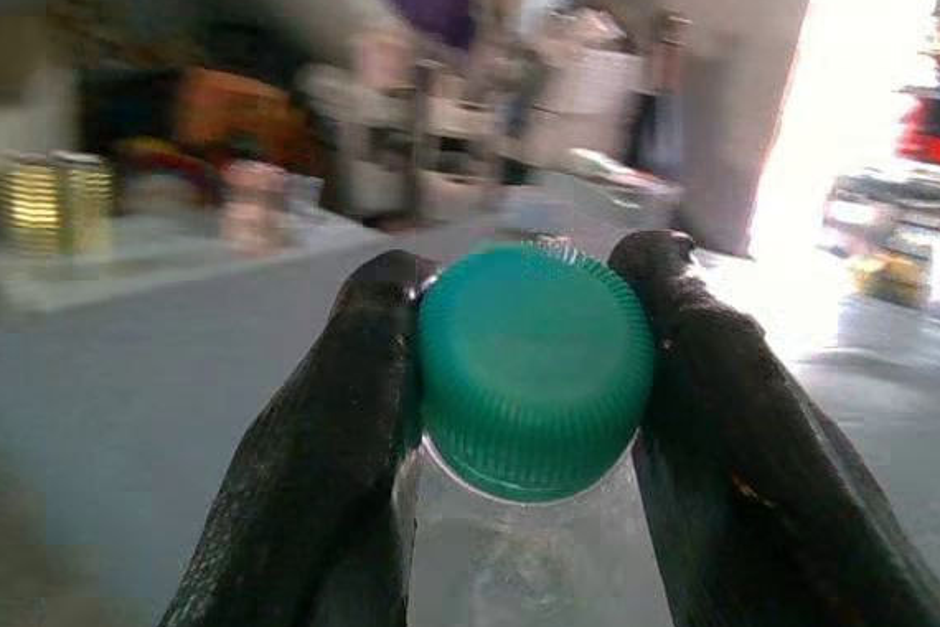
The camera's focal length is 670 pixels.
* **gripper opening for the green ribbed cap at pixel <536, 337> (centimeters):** 2.6
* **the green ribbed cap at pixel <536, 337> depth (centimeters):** 7.9
